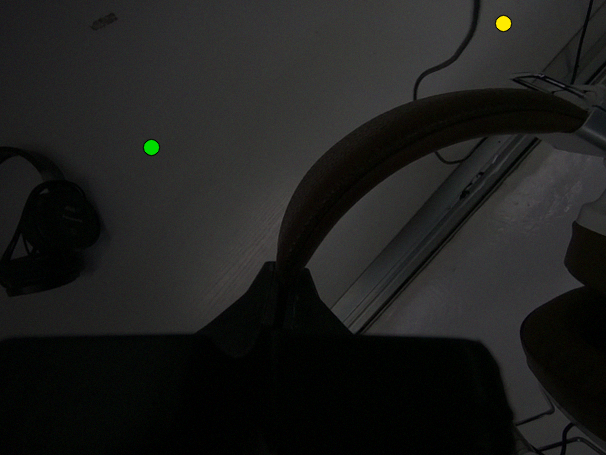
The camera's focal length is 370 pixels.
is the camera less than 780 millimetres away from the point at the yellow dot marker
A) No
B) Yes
B

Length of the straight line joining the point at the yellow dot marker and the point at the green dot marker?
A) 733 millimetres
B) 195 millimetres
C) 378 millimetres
C

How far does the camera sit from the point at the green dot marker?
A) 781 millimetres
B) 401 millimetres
B

